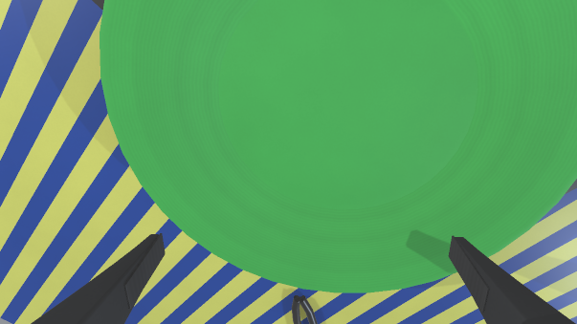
Question: With depth held fixed, what translation aligns the gripper with the plate at [356, 116] in cm?
Answer: For a straight-on approach to the plate at [356, 116], shift the end effector 2.3cm right and 3.1cm up.

Question: how much to nudge the hand left or right for the surface at [70, 81]
Answer in cm.
Answer: I need to move sideways to line up with the surface at [70, 81], and the move is 11.6cm left.

Question: Would moving the gripper 10cm in its pointing direction leave it still before the plate at [356, 116]?
Answer: No

Question: If the end effector travels 2.6cm straight along where it's pointed, does it stop short of the surface at [322, 159]?
Answer: Yes

Question: In the hand cam, gripper up or down to aim squarely at the surface at [70, 81]?
Answer: Pointing the TCP at the surface at [70, 81] means moving it in the image up.

Question: how much to nudge the hand left or right for the surface at [322, 159]
Answer in cm.
Answer: To line the gripper up with the surface at [322, 159], it needs to move 0.8cm right.

